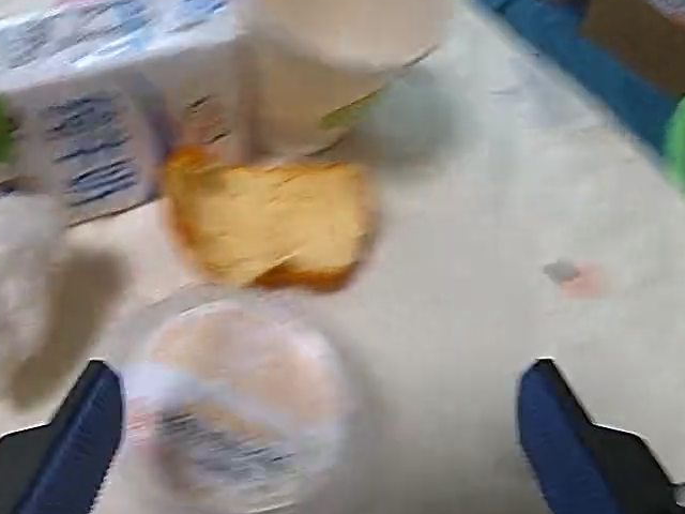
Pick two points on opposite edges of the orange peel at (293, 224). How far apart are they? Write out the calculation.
Real span ≈ 6.9 cm
Endpoints: (165, 210), (374, 234)
Apparent span = √((374 - 165)² + (234 - 210)²) = 210 px
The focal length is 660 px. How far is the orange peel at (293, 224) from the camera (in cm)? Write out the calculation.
Depth = focal length × real span / apparent span = 660 × 6.9 / 210 = 21.7 cm
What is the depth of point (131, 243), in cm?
22.3
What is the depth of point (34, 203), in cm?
17.7
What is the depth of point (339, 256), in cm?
21.2
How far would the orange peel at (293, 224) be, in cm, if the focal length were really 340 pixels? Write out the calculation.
Depth = focal length × real span / apparent span = 340 × 6.9 / 210 = 11.2 cm
